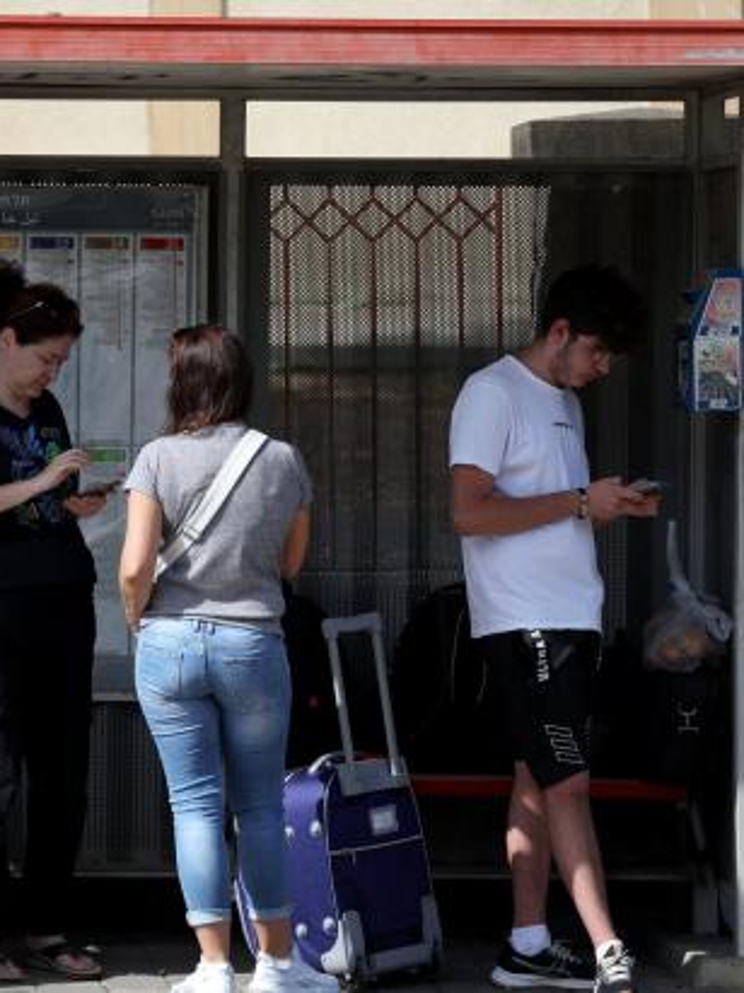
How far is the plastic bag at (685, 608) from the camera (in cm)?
1142.8
